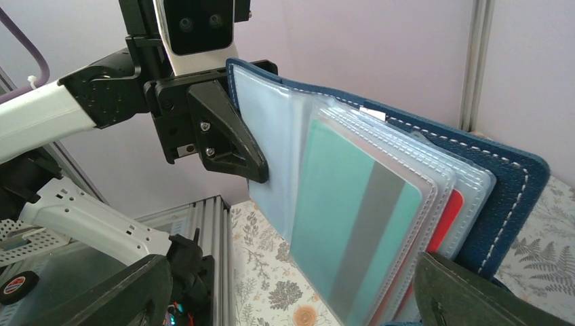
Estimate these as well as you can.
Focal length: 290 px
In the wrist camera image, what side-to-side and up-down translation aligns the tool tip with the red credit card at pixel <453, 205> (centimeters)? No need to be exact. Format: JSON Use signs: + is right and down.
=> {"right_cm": 4, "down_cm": -3}
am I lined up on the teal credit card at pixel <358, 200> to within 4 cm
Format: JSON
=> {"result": true}
